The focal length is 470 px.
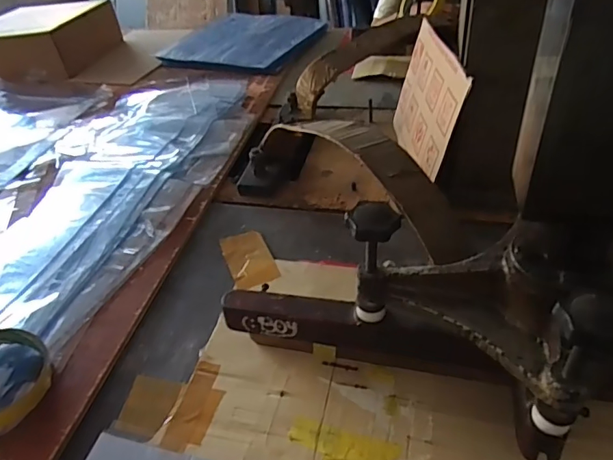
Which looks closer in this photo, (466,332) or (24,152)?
(466,332)

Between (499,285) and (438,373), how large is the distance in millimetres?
118

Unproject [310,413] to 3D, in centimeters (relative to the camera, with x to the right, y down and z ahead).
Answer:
(0.3, 14.6, 38.8)

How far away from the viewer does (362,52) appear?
0.708m

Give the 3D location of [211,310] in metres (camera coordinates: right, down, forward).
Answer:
(-0.096, 0.080, 0.479)

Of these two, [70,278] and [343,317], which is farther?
[70,278]

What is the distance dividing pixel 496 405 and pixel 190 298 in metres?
0.300

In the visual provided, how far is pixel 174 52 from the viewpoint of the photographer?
1.035 m

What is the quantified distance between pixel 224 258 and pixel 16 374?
0.221 m

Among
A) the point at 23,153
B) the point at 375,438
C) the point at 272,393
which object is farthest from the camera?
the point at 23,153

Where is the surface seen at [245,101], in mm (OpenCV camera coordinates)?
(-109, -231, 834)

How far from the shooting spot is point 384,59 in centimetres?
91.5

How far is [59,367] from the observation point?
0.434 metres

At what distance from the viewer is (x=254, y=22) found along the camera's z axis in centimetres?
112.8

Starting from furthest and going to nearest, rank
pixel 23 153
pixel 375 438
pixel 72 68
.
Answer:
pixel 72 68
pixel 23 153
pixel 375 438

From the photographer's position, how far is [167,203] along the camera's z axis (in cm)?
60.3

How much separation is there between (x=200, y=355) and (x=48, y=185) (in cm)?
39.8

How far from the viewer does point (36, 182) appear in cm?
69.9

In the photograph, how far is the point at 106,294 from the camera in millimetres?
499

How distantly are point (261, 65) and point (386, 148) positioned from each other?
1.841ft

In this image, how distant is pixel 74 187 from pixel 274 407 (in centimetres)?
45.0

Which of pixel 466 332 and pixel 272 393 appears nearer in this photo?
pixel 466 332

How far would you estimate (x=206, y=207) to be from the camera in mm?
614
